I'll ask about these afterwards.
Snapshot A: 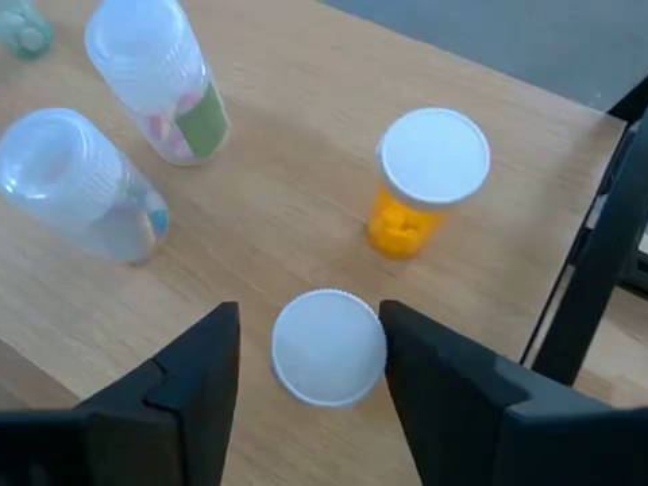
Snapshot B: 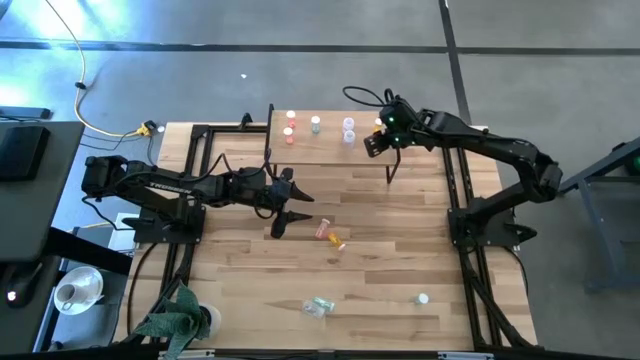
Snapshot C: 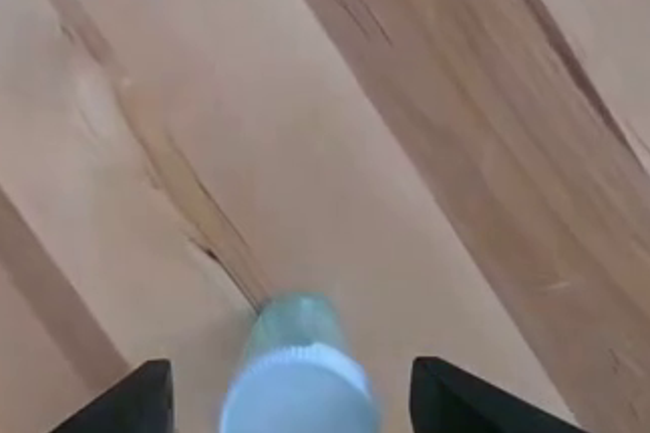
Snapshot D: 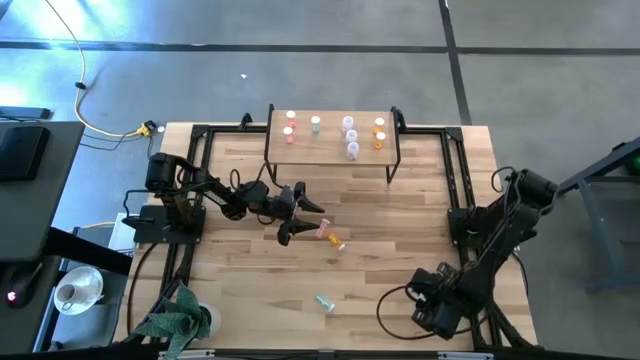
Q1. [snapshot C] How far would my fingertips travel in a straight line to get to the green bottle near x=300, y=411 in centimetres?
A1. It measures 0.9 centimeters.

